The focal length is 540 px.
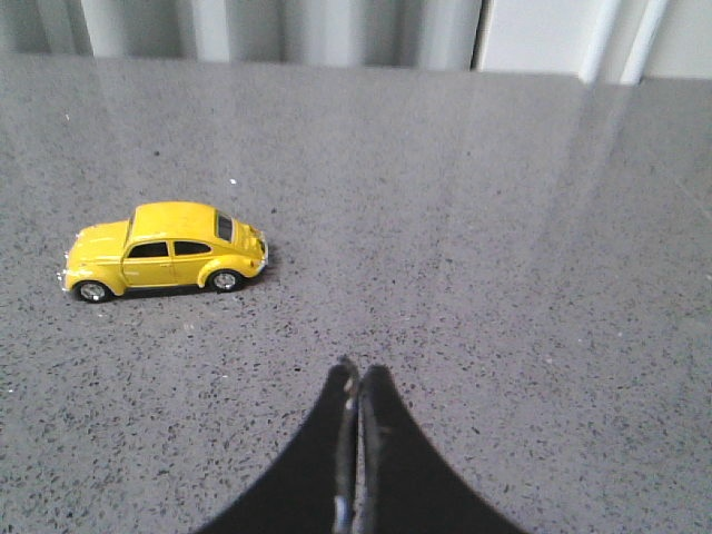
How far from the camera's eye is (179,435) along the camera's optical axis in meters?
0.243

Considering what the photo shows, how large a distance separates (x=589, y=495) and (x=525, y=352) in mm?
78

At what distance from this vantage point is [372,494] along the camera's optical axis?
0.076 metres

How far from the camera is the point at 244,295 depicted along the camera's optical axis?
0.314m

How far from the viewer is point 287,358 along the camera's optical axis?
10.99 inches

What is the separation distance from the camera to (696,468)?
244 mm

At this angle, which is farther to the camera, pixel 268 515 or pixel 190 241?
pixel 190 241

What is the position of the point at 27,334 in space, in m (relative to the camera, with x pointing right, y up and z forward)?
(-0.172, -0.041, 0.283)

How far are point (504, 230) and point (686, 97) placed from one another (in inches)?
14.28

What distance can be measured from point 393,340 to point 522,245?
0.419 ft

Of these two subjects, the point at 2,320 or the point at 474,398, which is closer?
the point at 474,398

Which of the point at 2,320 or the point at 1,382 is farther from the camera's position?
the point at 2,320

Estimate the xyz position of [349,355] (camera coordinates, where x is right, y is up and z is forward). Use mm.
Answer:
(-5, -52, 283)

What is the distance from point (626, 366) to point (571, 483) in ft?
0.270

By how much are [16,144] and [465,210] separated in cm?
35.4

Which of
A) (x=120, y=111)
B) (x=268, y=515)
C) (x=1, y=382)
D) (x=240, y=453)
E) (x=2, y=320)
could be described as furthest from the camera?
(x=120, y=111)

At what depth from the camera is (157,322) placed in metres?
0.295

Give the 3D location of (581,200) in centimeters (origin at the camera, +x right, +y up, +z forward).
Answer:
(16.7, 4.1, 41.3)

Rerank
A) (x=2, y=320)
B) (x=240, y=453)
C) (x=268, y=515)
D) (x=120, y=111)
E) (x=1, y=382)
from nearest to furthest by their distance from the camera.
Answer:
1. (x=268, y=515)
2. (x=240, y=453)
3. (x=1, y=382)
4. (x=2, y=320)
5. (x=120, y=111)

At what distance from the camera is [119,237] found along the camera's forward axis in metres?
0.303

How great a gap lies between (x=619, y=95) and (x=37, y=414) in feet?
1.940

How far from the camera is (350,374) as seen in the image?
108 mm

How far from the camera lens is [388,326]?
300 millimetres
